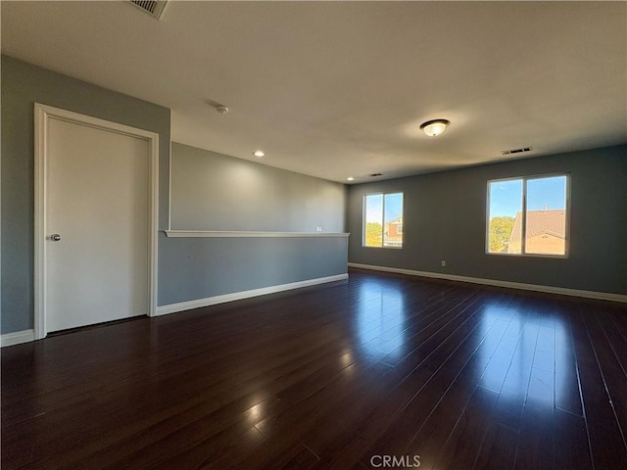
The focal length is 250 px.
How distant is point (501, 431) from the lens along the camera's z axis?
136cm

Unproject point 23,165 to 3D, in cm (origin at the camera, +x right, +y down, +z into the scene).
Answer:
(-263, -63, 228)

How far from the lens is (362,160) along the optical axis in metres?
5.21

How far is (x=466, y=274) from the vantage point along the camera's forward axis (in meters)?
5.66

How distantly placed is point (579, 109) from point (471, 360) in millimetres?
3191

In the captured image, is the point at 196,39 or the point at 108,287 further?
the point at 108,287

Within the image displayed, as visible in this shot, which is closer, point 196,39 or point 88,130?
point 196,39

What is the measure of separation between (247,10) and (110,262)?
9.24 ft

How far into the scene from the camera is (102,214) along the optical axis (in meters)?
2.76

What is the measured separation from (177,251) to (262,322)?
145cm

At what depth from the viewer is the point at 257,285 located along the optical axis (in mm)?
4172

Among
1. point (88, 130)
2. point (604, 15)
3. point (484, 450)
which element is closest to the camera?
point (484, 450)

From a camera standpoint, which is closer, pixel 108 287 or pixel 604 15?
pixel 604 15

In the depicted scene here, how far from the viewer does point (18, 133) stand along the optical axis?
2.25 meters

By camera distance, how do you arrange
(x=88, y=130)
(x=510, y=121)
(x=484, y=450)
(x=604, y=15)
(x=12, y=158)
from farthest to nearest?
(x=510, y=121)
(x=88, y=130)
(x=12, y=158)
(x=604, y=15)
(x=484, y=450)

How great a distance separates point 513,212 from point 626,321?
2.50 m

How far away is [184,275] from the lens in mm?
3330

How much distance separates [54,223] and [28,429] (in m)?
1.95

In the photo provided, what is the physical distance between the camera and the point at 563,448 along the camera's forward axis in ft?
4.15

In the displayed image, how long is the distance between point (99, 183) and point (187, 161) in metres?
2.07

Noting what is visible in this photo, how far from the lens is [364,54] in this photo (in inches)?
82.3

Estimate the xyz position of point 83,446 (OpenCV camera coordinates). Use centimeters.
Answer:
(-111, 103, 122)

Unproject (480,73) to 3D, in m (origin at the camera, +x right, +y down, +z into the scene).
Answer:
(1.53, -1.48, 2.31)
